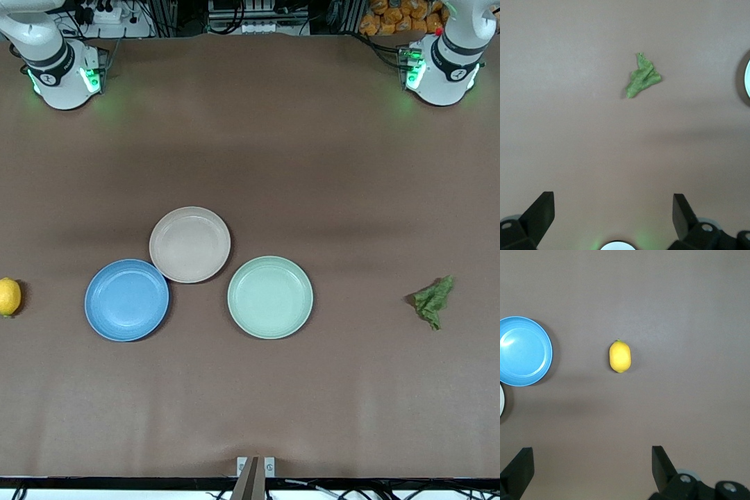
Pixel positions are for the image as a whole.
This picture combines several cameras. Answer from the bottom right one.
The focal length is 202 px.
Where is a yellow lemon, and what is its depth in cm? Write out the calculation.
Pixel: (620, 356)
Edges: (620, 339), (620, 373)
Apparent size = 373 - 339 = 34 px
Actual size: about 9.1 cm
Depth = focal length * actual size / apparent size = 202 * 9.1 / 34 = 54.1 cm
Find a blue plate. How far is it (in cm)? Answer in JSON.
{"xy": [518, 350], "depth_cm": 57.8}
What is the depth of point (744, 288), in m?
0.559
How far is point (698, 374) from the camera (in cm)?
58.8
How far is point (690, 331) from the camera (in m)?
0.575
